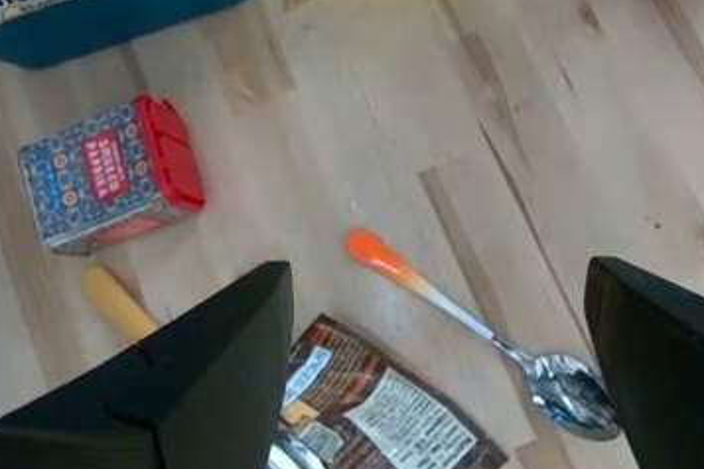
- Looking at the image, how far left or right of the fingertips is the brown packet at (393, 428), in metres? Number only. Count left as positive.
= 0.011
- Exercise: find the lateral displacement from the fingertips to the orange-handled spoon at (476, 334). I need it in metres. Number only. Positive means left.
= -0.034
- Along the gripper's forward direction, how far do the fingertips have left to the orange-handled spoon at (476, 334), in metres? Number only.
= 0.200
- Moving forward 0.27 m along where it's aimed, does the hand stay short of the brown packet at (393, 428)? (yes/no)
= no
- wrist cam: the brown packet at (393, 428) above or below the jaws' center line, how far
I need it in metres. Number only. Positive means up.
= -0.183
